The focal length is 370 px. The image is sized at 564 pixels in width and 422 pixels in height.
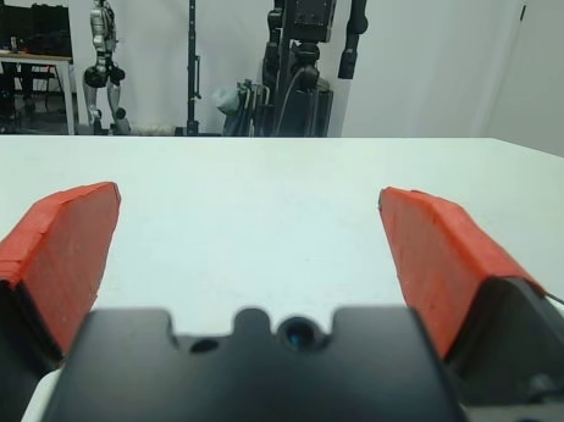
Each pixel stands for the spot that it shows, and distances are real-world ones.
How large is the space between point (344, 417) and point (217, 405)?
0.016 metres

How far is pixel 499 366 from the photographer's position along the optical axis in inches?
2.98

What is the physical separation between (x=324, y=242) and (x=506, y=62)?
9.360 feet

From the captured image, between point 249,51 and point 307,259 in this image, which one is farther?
point 249,51

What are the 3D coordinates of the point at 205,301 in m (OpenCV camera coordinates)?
(-0.048, 0.058, 0.227)

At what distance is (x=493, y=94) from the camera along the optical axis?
2.645m

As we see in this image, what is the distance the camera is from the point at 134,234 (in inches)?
11.90

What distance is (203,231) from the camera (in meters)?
0.322

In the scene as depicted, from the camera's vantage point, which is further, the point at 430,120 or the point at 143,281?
the point at 430,120

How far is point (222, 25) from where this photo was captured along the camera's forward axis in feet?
9.185

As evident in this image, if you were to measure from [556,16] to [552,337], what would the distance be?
116.08 inches

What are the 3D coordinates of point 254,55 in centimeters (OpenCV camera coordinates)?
(-21.9, -122.1, 293.9)

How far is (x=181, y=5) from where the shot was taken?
8.598 feet

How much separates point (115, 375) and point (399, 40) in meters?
2.519

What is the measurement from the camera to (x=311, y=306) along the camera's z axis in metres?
0.238

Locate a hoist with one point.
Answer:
(311, 6)

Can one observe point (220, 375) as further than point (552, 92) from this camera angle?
No

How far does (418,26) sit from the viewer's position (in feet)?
7.411
